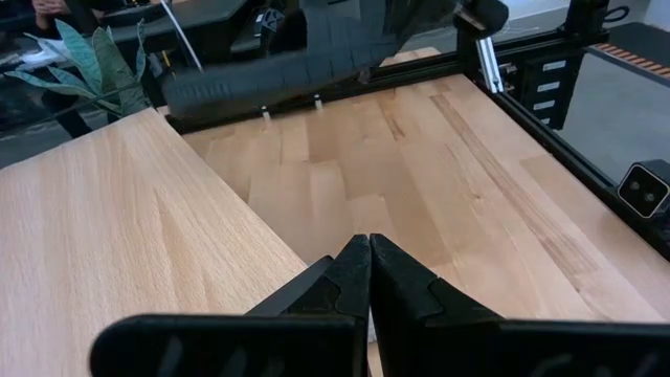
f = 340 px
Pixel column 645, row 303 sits 291 mm from the camera.
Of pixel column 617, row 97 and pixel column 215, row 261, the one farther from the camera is pixel column 617, row 97.
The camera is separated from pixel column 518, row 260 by 345 mm.
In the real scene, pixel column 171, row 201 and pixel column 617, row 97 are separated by 2432 mm, point to point.
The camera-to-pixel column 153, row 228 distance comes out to 253 mm.
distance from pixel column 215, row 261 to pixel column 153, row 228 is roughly 72 mm
